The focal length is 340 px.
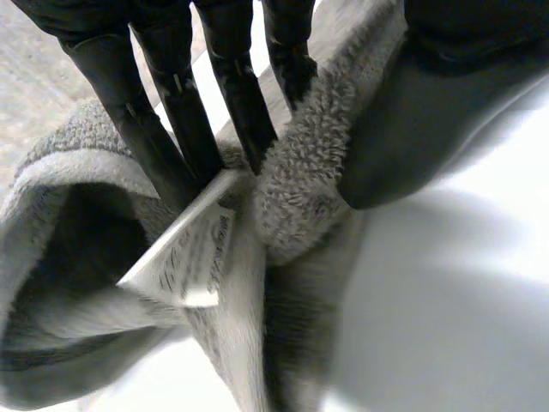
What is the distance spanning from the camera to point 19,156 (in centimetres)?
57.0

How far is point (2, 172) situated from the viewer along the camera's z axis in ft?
1.830

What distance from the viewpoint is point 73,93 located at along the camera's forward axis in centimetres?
61.5

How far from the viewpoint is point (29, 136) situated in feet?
1.896
